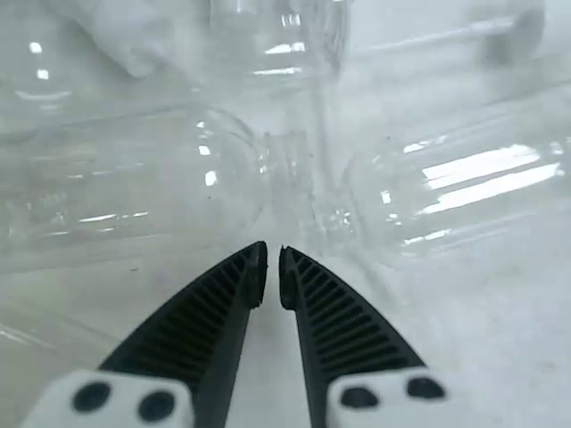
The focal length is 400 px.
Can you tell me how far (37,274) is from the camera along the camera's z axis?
0.144 m

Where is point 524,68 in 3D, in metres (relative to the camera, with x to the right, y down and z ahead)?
(0.083, -0.052, 0.145)

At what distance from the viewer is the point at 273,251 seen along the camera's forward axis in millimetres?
142

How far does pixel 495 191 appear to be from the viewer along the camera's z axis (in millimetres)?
144

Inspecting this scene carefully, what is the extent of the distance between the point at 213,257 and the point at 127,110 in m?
0.062

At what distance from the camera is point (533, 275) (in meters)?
0.145

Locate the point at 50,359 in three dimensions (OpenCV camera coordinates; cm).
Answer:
(-8.6, 5.1, 14.2)

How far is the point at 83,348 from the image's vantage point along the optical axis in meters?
0.142

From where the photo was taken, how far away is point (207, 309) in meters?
0.103

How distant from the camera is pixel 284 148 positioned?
14.3 centimetres

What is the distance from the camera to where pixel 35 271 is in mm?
144

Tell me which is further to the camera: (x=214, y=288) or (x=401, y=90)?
(x=401, y=90)

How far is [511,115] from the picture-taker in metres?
0.145

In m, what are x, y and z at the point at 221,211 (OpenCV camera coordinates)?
(-0.025, -0.001, 0.143)

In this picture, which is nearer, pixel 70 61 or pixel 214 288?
pixel 214 288

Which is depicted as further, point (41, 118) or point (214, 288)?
point (41, 118)

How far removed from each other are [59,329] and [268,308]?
75 millimetres

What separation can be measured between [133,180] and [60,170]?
0.026 metres

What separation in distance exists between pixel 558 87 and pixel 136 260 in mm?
163

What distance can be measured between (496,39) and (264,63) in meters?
0.084

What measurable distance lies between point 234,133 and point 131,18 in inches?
2.16
